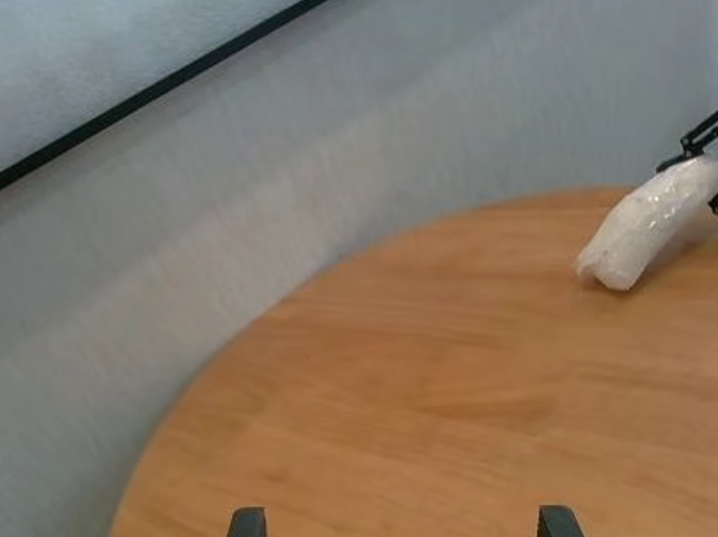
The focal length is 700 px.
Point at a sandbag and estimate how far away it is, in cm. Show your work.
Location: (644, 227)
Edges: (590, 277), (715, 159)
Span in pixels = √((715 − 590)² + (277 − 159)²) = 172 px
True span ≈ 12.6 cm
Depth = focal length × true span / span in pixels = 700 × 12.6 / 172 = 51.3 cm
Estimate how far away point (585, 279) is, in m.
0.57
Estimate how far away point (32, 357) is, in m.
0.60
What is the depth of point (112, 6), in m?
0.54
